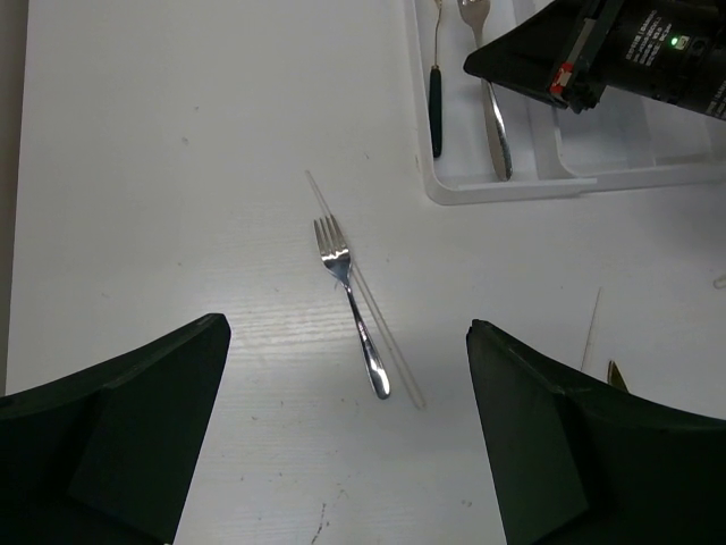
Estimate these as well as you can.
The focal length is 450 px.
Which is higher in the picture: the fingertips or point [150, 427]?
In the picture, the fingertips appear higher than point [150, 427].
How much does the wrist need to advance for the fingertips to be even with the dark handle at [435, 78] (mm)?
That'd be 317 mm.
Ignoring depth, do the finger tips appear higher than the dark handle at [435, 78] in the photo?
No.
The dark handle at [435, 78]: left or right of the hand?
Pretty sure it's right.
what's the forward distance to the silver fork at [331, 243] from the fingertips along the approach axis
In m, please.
Approximately 0.192 m.
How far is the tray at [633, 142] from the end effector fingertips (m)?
It measures 0.383 m.
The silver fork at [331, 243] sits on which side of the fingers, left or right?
That's left.
